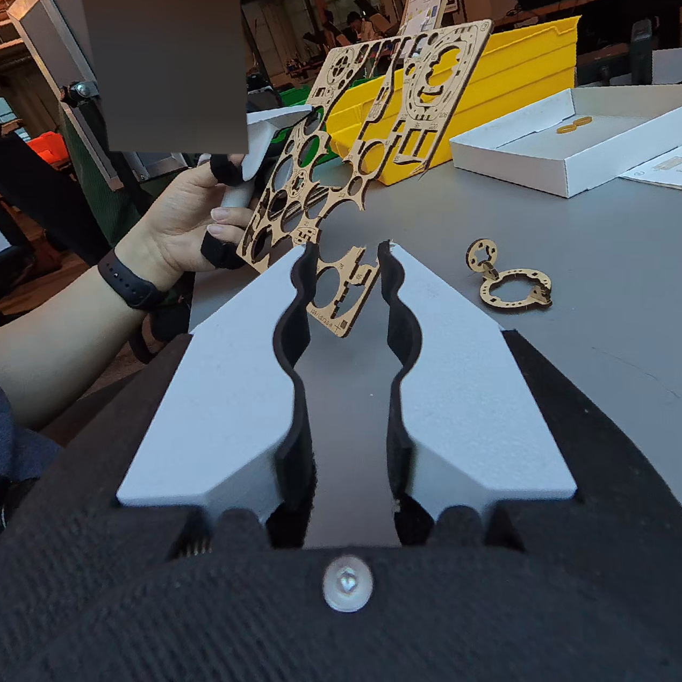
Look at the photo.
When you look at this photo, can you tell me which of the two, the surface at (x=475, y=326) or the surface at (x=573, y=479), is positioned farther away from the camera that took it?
the surface at (x=475, y=326)
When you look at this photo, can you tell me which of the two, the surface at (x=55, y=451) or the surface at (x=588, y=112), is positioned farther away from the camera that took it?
the surface at (x=588, y=112)
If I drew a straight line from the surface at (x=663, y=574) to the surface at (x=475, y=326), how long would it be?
0.051 m
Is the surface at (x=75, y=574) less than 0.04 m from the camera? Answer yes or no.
no
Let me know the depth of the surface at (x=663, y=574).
0.058 m
